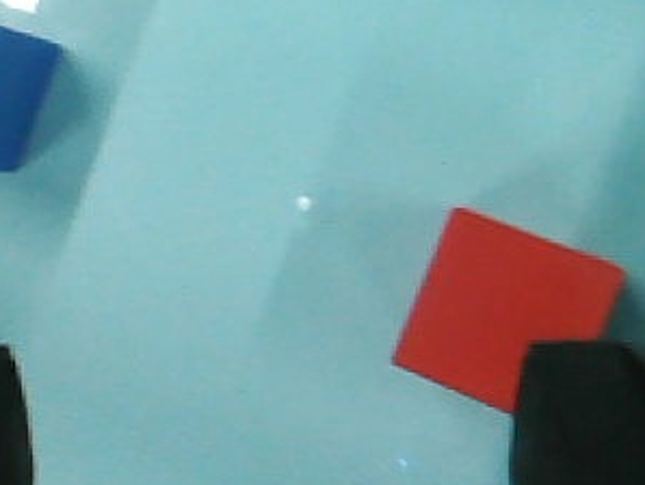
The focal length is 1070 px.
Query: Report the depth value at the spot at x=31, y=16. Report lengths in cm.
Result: 27.6cm
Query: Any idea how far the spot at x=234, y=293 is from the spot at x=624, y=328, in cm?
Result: 9.2cm
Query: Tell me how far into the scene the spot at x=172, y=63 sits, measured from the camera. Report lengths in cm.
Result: 27.2cm
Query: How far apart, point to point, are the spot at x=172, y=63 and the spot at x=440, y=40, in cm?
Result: 6.9cm
